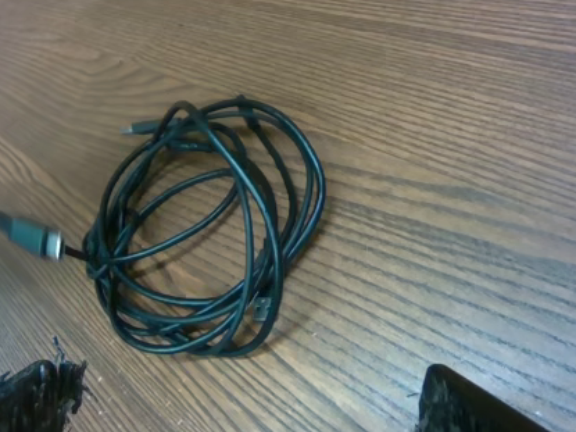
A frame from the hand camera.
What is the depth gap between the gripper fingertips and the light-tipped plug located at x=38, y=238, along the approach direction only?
approximately 23.1 cm
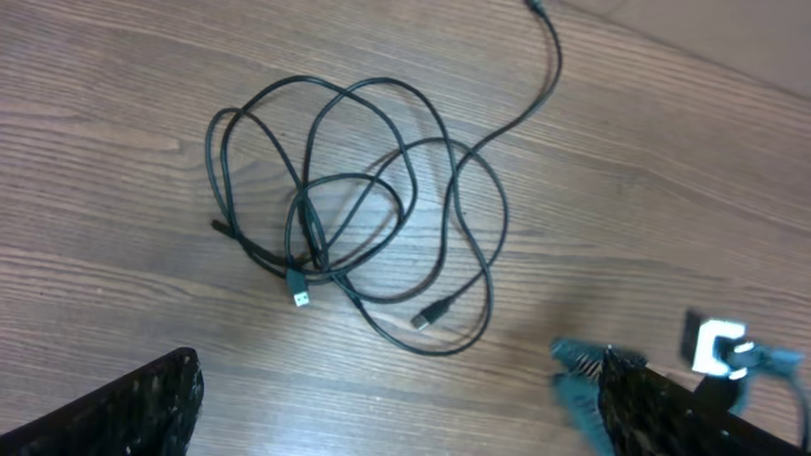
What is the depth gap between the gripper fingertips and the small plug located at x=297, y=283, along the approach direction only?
approximately 24.3 cm
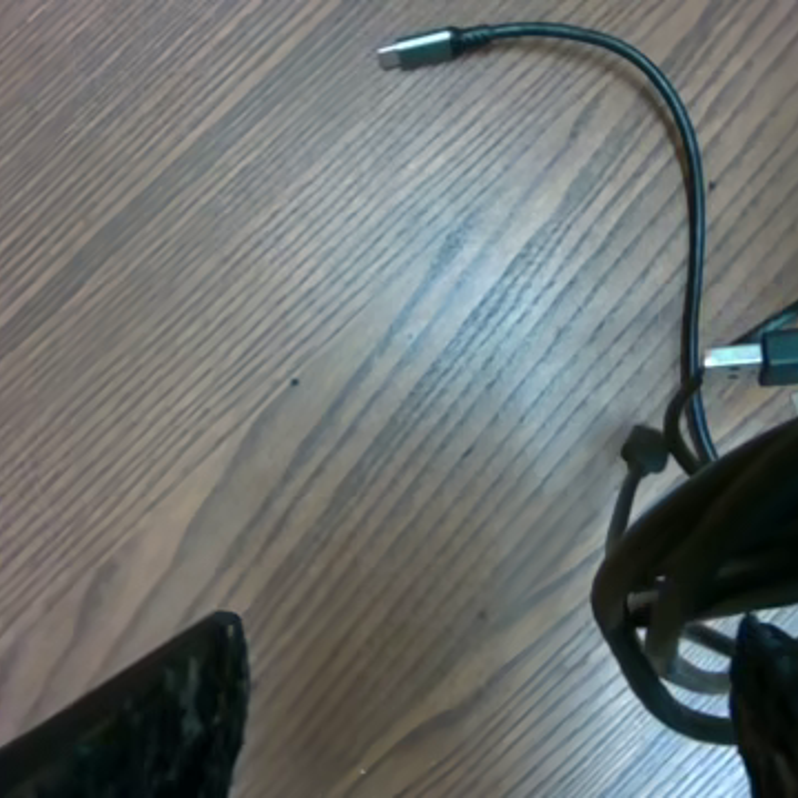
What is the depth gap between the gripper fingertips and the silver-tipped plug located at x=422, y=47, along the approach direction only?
approximately 23.8 cm
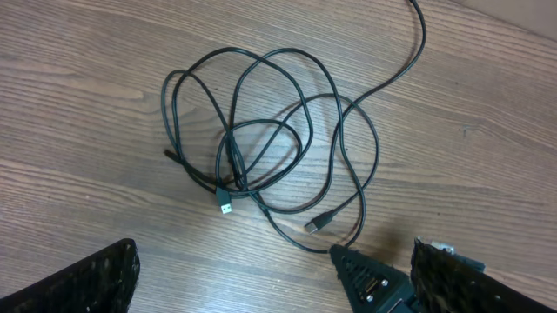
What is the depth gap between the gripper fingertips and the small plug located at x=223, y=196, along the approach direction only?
approximately 22.7 cm
